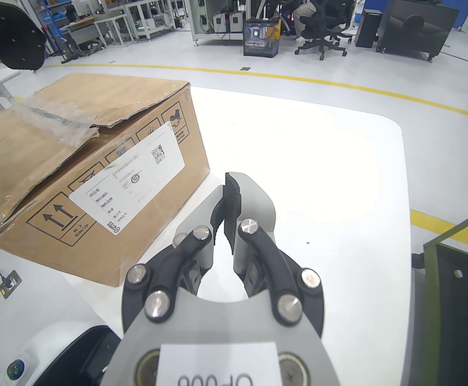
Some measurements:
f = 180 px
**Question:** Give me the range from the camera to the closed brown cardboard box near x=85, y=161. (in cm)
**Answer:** 14.9cm.

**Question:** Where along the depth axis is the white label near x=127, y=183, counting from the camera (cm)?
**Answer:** 19.3cm.

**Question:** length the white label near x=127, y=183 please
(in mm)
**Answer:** 127mm.

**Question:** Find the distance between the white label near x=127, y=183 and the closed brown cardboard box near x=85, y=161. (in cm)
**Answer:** 5.0cm.

